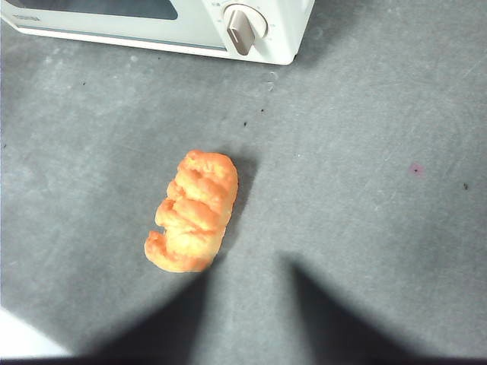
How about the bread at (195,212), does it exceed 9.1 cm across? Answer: no
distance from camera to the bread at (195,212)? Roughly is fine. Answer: 28 cm, roughly.
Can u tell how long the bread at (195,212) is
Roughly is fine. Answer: around 10 cm
